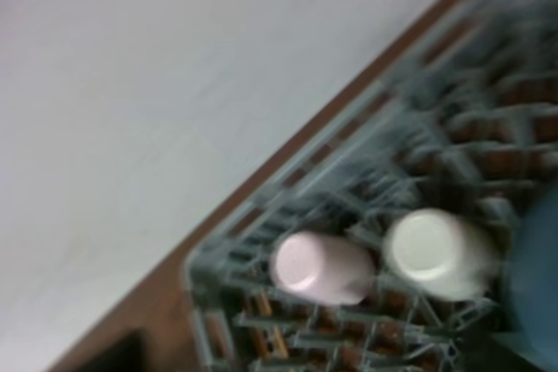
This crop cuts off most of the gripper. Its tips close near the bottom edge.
**Question:** how much left or right till im lined up with the white cup at column 438, row 248
I need it in inches.
**Answer:** 4.0 inches to the right.

**Question:** Robot, how far forward along the gripper's pointing direction is the white cup at column 438, row 248 from your fingertips in inches?
**Answer:** 7.1 inches.

